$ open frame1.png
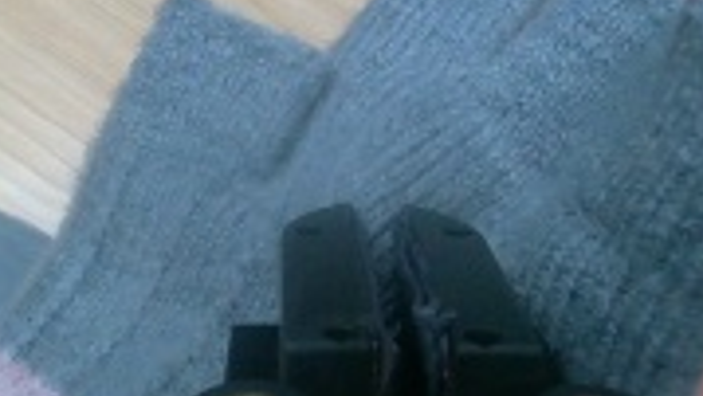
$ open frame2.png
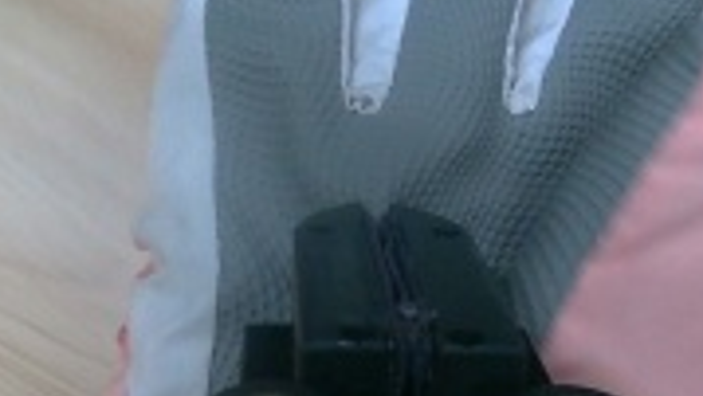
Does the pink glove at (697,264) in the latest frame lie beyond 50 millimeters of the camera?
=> Yes.
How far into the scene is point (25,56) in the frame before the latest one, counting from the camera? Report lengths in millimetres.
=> 304 millimeters from the camera.
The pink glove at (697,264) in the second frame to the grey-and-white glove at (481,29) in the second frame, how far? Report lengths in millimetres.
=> approx 54 millimeters
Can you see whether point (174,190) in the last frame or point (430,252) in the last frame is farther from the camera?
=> It would be point (174,190) in the last frame.
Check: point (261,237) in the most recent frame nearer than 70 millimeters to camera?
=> No.
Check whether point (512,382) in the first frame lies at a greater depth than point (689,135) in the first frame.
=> No.
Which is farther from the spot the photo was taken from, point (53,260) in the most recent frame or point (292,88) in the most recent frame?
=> That would be point (53,260) in the most recent frame.
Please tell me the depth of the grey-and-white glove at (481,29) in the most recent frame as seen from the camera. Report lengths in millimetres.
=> Approximately 146 millimeters.
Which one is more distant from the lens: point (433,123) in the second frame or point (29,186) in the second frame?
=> Point (29,186) in the second frame.
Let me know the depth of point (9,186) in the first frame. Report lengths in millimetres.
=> I'd estimate 269 millimeters.
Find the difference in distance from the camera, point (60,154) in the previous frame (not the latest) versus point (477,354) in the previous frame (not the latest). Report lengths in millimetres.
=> 207 millimeters farther.
